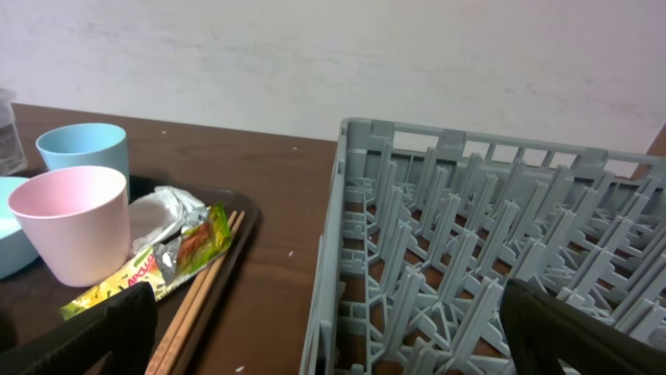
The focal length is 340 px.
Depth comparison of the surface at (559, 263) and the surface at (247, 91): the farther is the surface at (247, 91).
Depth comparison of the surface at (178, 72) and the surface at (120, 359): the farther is the surface at (178, 72).
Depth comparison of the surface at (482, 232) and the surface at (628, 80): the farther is the surface at (628, 80).
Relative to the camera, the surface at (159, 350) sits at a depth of 8 cm.
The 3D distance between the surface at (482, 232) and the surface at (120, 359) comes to 41 cm.
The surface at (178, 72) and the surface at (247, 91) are 12 cm apart.
